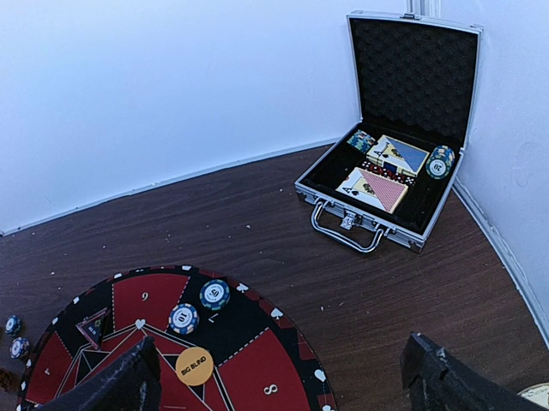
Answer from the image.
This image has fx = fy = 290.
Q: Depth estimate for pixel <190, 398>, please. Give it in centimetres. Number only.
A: 26.4
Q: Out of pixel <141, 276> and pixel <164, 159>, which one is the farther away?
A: pixel <164, 159>
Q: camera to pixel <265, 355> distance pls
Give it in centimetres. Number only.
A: 29.1
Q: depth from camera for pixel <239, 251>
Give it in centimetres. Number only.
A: 40.7
